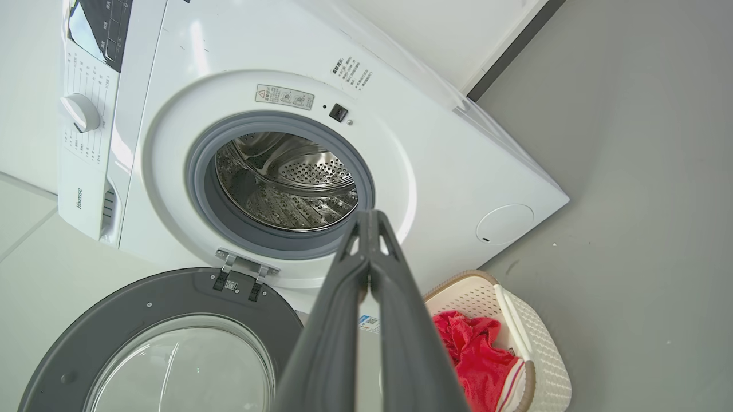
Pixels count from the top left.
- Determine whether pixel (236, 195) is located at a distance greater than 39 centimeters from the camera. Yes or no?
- yes
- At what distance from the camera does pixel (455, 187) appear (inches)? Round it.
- Somewhere near 20 inches.
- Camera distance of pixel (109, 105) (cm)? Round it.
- 41 centimeters, roughly.
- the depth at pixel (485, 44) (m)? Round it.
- It's 0.89 meters away.
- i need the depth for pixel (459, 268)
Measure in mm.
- Looks like 644 millimeters.
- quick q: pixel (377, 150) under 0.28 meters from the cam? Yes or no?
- no
